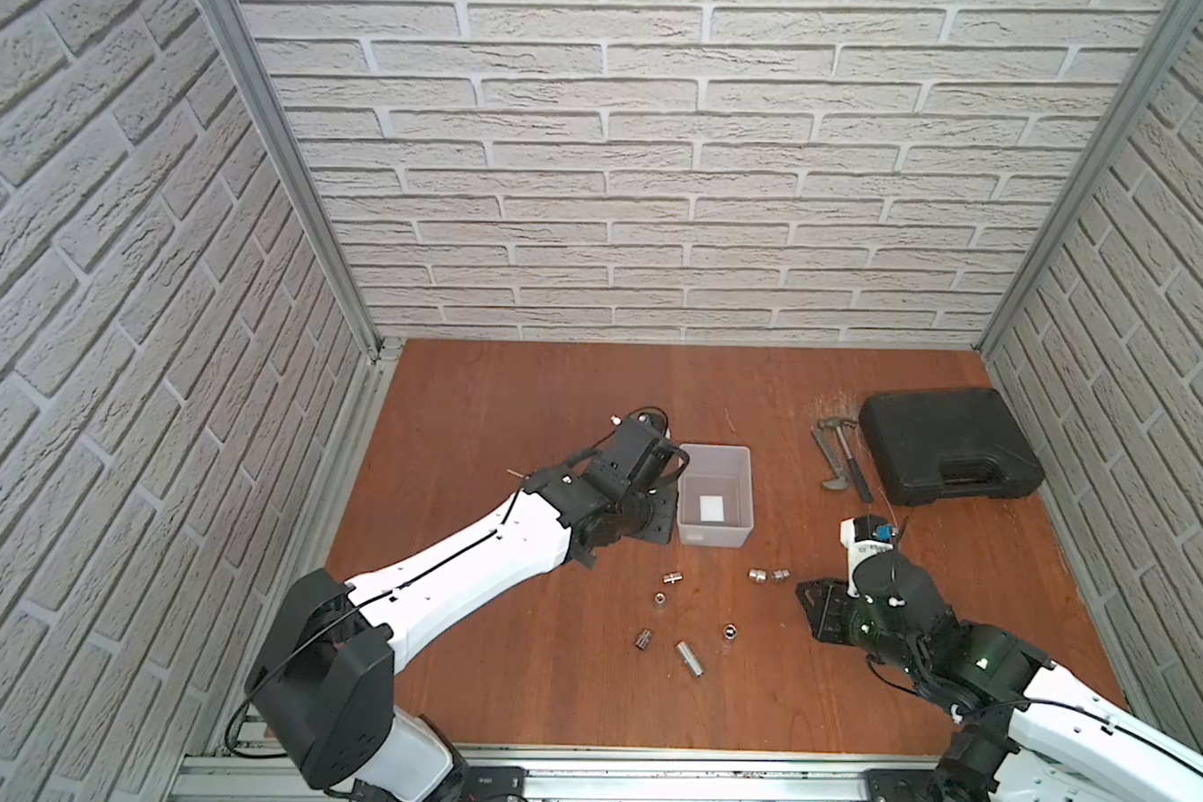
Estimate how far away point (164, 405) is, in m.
0.731
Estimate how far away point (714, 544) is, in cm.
96.5
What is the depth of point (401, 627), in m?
0.445
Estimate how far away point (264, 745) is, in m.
0.819
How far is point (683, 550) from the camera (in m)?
0.965
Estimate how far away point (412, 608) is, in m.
0.458
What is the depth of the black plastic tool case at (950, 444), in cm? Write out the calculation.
Real span: about 24.8 cm
Edges: (873, 450), (1026, 437)
Span in the image = sqrt((1026 - 873)^2 + (450 - 437)^2) = 154 px
Focal length: about 650 px
Depth = focal length * real span / span in the image = 650 * 24.8 / 154 = 104.7 cm
